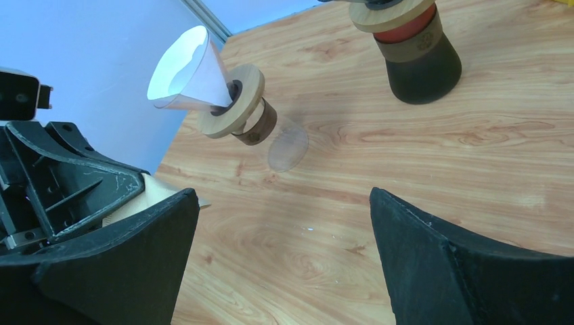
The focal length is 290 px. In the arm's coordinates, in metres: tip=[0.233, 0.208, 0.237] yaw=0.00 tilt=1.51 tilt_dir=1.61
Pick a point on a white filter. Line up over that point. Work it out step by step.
White filter: pixel (190, 78)
Going straight down, the gripper lands at: (404, 283)
Offset right in the picture ≈ -0.120 m
Offset up in the picture ≈ 0.184 m
Picture right, in the arm's axes = (cos(yaw), sin(yaw)) = (cos(0.00), sin(0.00)) = (1.000, 0.000)
Picture up, in the arm's axes = (-sin(yaw), cos(yaw)) = (0.000, 1.000)
Move = offset right × picture right + offset up × picture up = -0.120 × (1.000, 0.000) + 0.184 × (0.000, 1.000) = (-0.120, 0.184) m
Goal = tip + move = (0.233, 0.208) + (-0.120, 0.184) = (0.113, 0.392) m
Length of the move = √((-0.120)² + 0.184²) = 0.220 m
Already lined up (within 0.02 m)? 0.220 ≥ 0.02, so no
